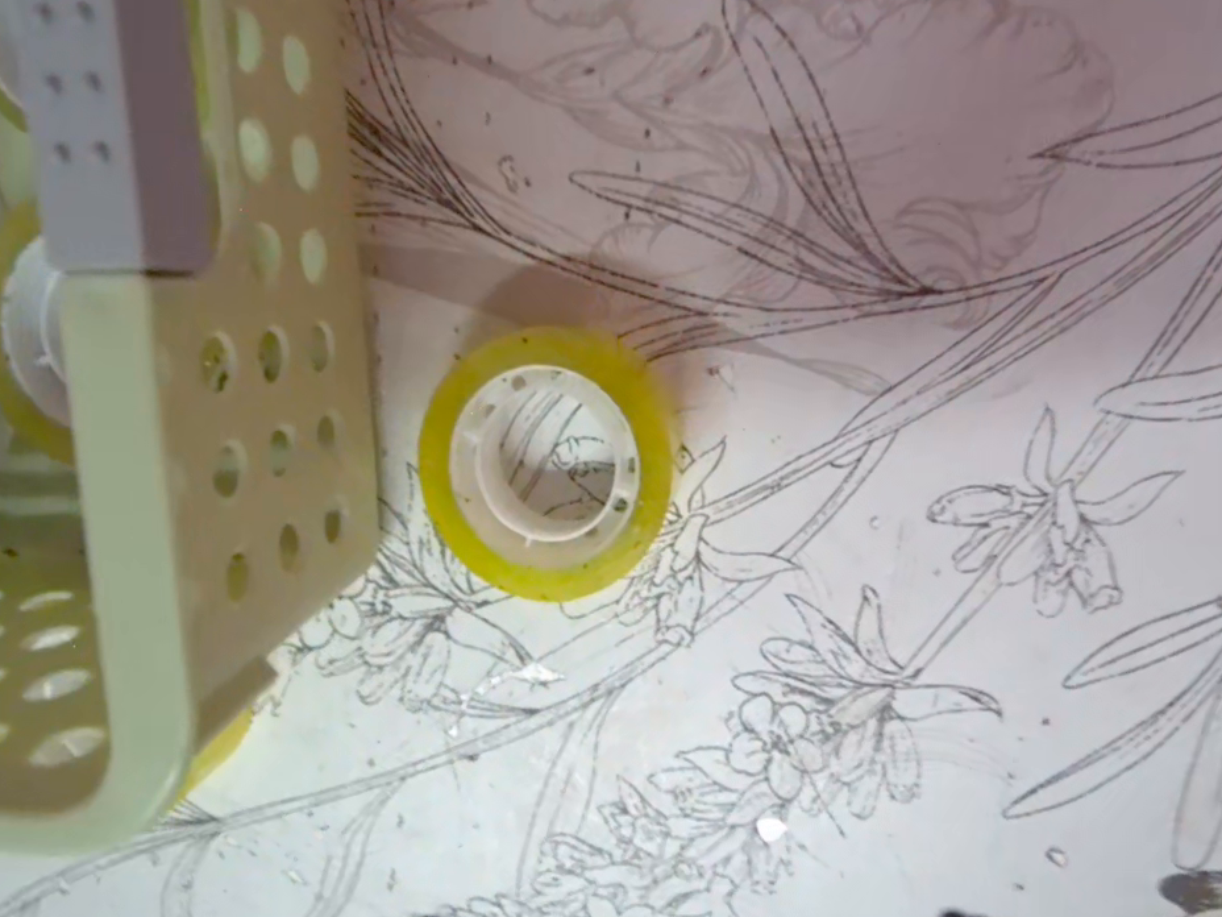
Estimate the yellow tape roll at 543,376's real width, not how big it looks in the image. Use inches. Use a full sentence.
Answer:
In reality, the yellow tape roll at 543,376 is 1.9 in wide.
